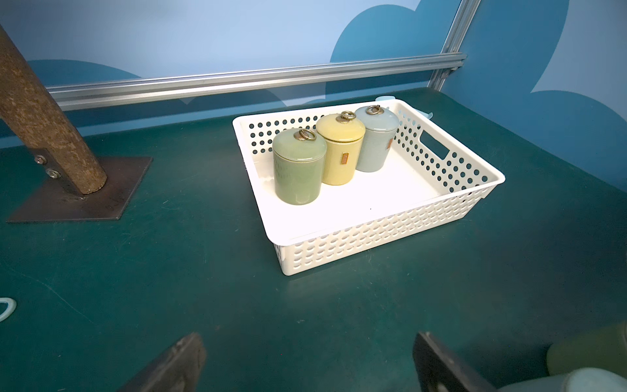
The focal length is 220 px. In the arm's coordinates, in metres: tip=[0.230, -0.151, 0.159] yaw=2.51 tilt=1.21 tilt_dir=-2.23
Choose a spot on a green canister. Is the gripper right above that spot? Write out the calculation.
Green canister: at (299, 149)
Where the gripper would land: (298, 385)
Error right in the picture ≈ -0.008 m
Error up in the picture ≈ 0.232 m
Picture right, in the arm's axes = (cos(yaw), sin(yaw)) = (cos(2.51), sin(2.51)) = (-0.807, 0.590)
Picture up, in the arm's axes = (-sin(yaw), cos(yaw)) = (-0.590, -0.807)
Move = error right * picture right + error up * picture up = -0.008 * (-0.807, 0.590) + 0.232 * (-0.590, -0.807) = (-0.130, -0.192) m
Target = tip + move = (0.230, -0.151) + (-0.130, -0.192) = (0.100, -0.343) m
Length of the move = sqrt((-0.130)^2 + (-0.192)^2) = 0.232 m
Lined up (within 0.02 m)? 0.232 >= 0.02, so no
